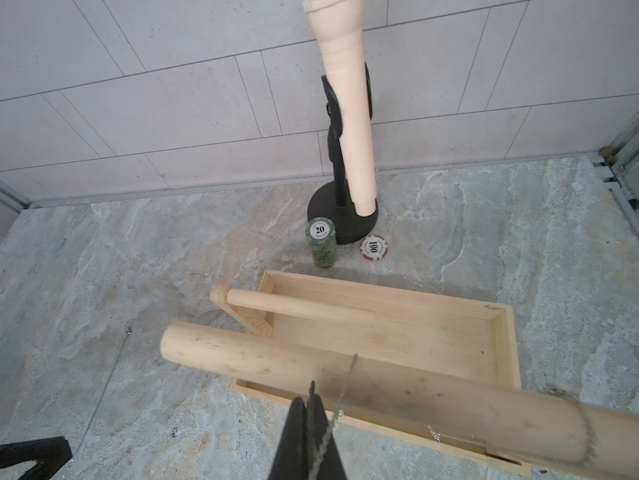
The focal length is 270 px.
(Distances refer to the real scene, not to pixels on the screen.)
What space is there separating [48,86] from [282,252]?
43.0cm

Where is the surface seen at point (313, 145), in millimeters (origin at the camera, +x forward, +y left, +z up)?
(472, 13, 150)

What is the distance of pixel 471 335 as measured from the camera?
33.7 cm

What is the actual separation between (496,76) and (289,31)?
27.5cm

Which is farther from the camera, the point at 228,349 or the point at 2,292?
the point at 2,292

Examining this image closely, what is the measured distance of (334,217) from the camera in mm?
434

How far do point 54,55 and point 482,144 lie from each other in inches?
25.49

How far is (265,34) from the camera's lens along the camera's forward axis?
0.343 m

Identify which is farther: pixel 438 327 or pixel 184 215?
pixel 184 215

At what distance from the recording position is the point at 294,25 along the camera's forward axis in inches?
13.23

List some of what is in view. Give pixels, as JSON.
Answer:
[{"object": "necklace", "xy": [348, 376]}]

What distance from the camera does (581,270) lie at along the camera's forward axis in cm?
36.3

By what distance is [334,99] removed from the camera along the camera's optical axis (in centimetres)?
25.4

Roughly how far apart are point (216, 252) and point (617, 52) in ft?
1.922

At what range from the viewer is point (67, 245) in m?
0.509

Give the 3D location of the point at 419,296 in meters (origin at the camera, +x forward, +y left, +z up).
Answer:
(0.339, -0.122, -0.067)

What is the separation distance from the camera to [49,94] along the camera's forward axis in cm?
40.5

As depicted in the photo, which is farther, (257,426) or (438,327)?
(438,327)
